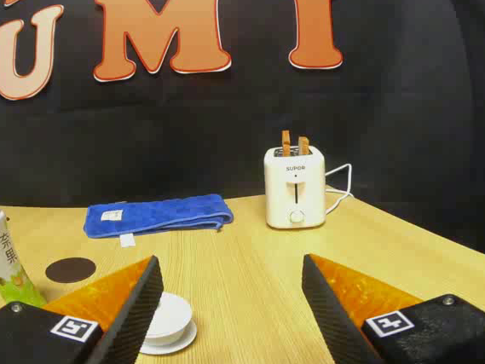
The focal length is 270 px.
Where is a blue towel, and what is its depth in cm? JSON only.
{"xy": [184, 213], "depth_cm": 61.0}
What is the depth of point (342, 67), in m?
0.718
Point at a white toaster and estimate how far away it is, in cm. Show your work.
Pixel: (297, 170)
Endpoints: (265, 187), (325, 187)
Size in the image = 325 - 265 = 60 px
Physical size ~ 12.1 cm
Distance from the camera = focal length * physical size / size in the image = 270 * 12.1 / 60 = 54.5 cm
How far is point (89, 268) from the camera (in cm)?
38.8
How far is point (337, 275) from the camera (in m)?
0.110
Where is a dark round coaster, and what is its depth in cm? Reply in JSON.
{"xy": [71, 268], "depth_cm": 37.9}
